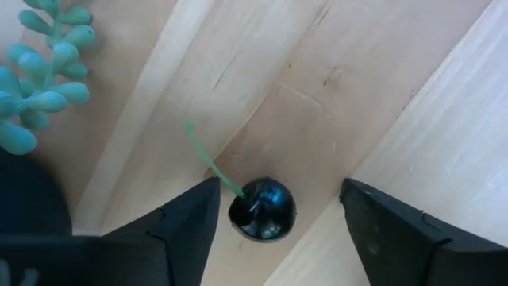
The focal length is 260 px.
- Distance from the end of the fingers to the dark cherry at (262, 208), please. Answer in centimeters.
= 2.3
